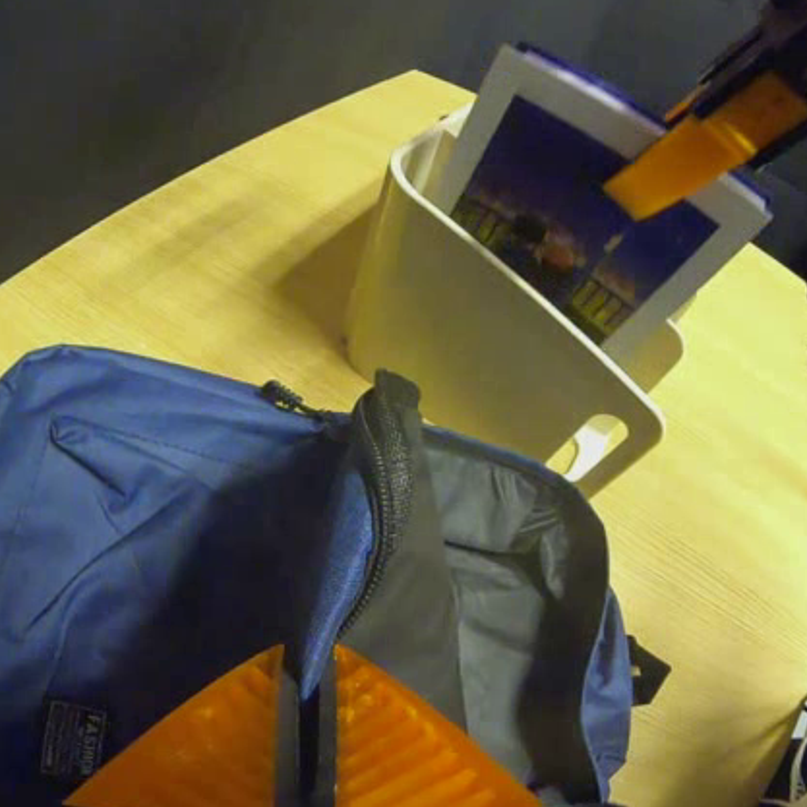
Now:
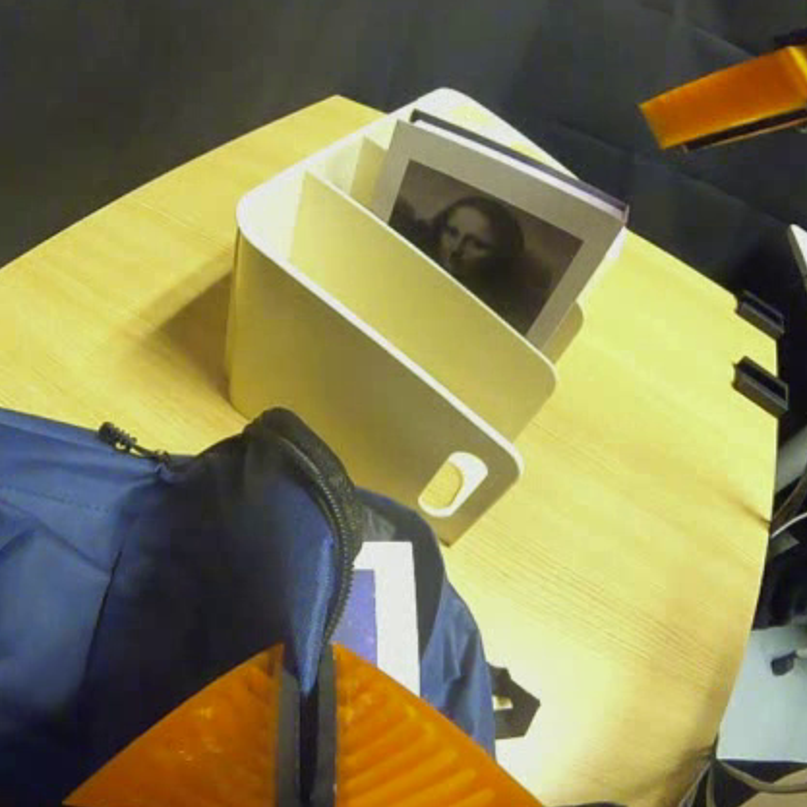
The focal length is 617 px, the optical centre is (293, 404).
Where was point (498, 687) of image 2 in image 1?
[632, 654]
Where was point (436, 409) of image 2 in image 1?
[578, 367]
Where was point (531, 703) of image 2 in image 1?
[660, 669]
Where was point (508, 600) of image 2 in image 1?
[626, 569]
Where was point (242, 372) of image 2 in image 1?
[366, 329]
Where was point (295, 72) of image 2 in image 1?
[388, 42]
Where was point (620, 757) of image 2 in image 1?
[725, 727]
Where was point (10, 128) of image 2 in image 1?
[132, 74]
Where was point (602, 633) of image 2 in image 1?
[711, 604]
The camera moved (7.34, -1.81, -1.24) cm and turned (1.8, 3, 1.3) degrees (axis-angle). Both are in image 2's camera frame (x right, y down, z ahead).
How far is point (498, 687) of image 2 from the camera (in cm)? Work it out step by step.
Same point in image 1: (632, 654)
Lens distortion: too large to triangulate
Depth by eye ≈ 36.3 cm
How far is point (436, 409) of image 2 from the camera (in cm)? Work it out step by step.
Same point in image 1: (578, 367)
Lens distortion: too large to triangulate
Depth by eye ≈ 35.1 cm
